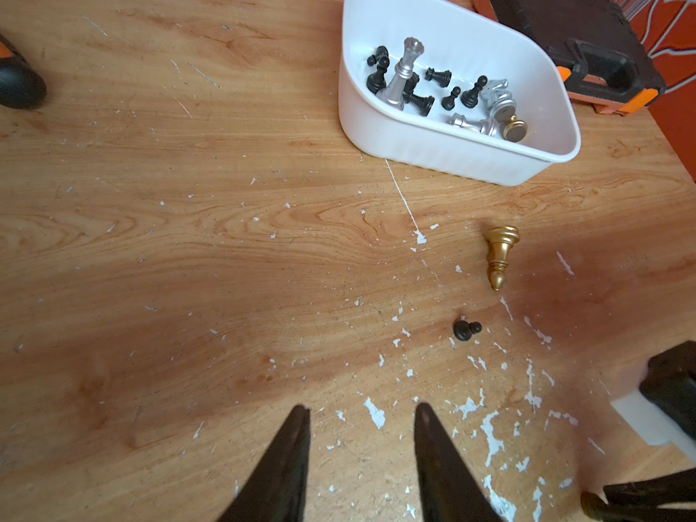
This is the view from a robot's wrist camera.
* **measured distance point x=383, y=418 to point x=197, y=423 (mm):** 116
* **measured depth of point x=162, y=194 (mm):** 216
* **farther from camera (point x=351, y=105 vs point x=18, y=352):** point x=351, y=105
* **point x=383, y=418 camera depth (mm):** 205
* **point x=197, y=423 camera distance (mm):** 178
